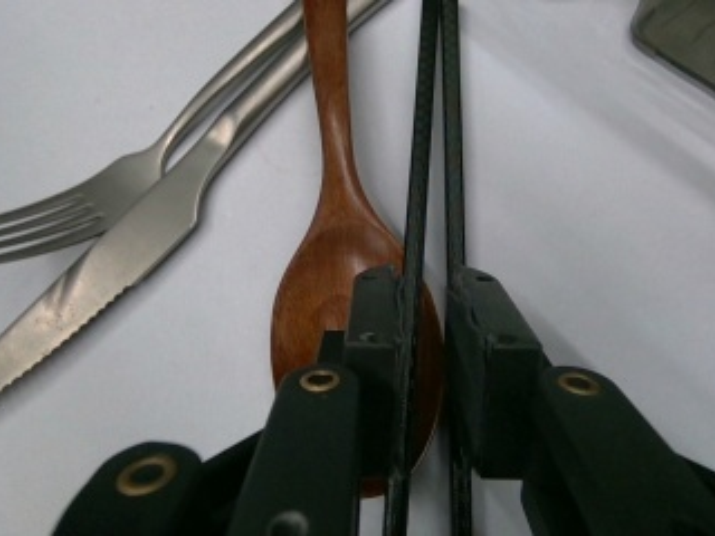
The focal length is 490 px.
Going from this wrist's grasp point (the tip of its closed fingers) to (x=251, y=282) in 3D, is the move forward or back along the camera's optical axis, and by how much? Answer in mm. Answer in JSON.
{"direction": "forward", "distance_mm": 27}

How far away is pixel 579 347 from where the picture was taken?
0.12m

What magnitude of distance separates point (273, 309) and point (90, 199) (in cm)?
7.8

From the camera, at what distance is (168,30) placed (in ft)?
0.61

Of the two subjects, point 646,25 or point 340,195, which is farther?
point 646,25

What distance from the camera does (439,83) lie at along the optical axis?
0.508ft

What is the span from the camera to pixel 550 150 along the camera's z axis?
0.14 m

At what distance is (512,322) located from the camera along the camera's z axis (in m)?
0.08

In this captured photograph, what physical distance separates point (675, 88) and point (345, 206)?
110 millimetres

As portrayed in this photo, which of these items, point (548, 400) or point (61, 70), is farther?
point (61, 70)

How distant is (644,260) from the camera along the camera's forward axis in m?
0.12

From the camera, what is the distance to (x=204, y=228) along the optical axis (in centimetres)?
14.8

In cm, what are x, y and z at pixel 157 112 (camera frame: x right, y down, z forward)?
(-6.9, -5.4, 17.0)

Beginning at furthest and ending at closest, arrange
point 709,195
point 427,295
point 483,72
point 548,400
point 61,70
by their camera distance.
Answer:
point 61,70
point 483,72
point 709,195
point 427,295
point 548,400

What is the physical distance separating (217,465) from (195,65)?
157 millimetres

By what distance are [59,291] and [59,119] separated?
71mm

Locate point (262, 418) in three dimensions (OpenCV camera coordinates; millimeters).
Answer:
(-24, 38, 123)

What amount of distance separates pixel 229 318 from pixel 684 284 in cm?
12.0

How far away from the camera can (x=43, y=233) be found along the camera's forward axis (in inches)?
5.64

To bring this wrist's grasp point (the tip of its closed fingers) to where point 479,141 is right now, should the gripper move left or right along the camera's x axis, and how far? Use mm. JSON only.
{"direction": "right", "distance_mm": 25}

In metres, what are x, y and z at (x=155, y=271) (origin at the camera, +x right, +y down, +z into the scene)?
(-0.060, 0.001, 0.146)

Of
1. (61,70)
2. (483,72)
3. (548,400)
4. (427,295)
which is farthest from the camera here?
(61,70)

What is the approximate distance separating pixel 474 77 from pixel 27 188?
0.15 m

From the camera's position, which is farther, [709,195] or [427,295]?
[709,195]

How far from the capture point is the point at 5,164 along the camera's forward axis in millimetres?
172

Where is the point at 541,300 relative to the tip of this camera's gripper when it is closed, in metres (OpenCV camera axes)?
(0.035, 0.002, 0.012)

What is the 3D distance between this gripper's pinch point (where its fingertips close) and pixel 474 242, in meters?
0.03
